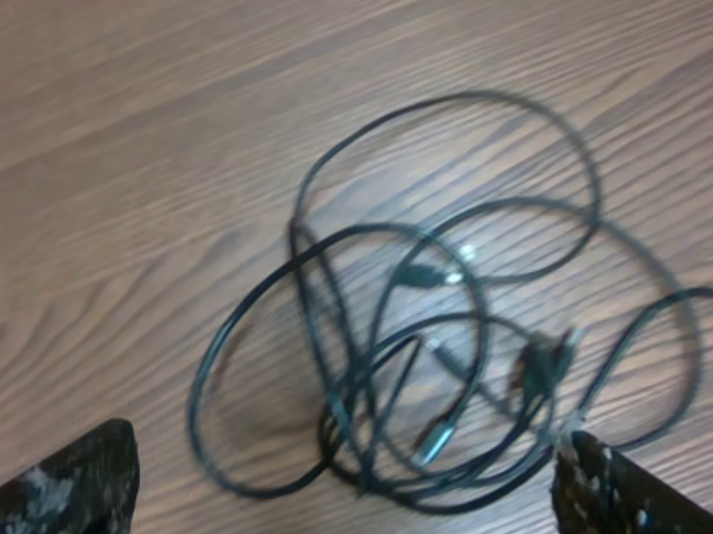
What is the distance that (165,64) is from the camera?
0.352 m

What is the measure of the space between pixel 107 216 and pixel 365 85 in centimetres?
17.3

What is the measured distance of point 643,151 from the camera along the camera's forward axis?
335 mm

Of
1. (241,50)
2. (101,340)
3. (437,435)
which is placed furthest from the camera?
(241,50)

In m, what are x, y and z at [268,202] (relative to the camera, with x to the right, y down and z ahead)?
(-0.052, -0.038, 0.337)

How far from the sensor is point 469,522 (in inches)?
12.18

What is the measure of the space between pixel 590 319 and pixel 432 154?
129 mm

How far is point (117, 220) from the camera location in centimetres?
33.9

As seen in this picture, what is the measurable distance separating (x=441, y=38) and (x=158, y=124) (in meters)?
0.181

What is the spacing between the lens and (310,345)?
32.5 cm

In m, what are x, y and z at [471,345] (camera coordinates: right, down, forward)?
(0.064, 0.044, 0.322)

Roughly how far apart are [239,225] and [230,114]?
2.74 inches

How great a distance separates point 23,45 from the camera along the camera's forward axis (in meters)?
0.357

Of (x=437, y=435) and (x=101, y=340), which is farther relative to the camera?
(x=101, y=340)

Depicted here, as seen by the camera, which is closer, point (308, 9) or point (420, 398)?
point (420, 398)

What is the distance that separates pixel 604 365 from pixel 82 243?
1.007 feet

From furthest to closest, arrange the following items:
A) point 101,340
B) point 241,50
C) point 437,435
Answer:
point 241,50, point 101,340, point 437,435

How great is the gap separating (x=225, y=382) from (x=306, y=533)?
0.301ft

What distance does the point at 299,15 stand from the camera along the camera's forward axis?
354 millimetres

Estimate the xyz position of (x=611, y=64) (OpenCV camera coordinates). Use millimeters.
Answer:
(154, -123, 343)

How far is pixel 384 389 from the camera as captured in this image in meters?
0.320

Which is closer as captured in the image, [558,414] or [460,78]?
[558,414]

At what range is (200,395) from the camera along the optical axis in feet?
1.057
